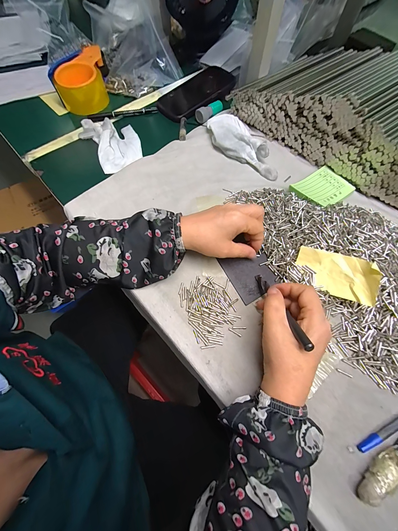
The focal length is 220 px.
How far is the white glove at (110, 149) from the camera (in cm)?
41.0
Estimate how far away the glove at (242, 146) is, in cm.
38.8
